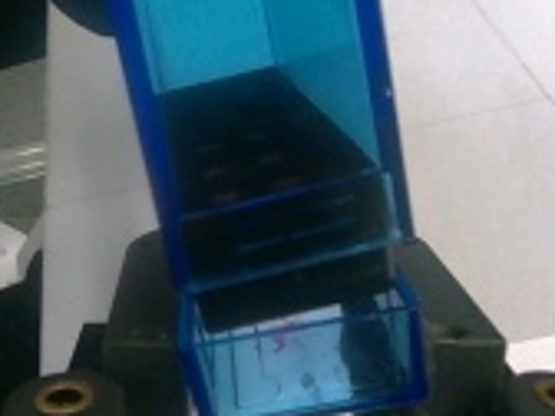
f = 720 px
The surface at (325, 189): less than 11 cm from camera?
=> Yep.
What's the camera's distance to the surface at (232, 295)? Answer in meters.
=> 0.082 m.
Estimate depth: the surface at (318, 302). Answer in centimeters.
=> 8.2 cm.
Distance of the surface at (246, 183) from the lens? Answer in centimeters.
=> 8.1 cm.
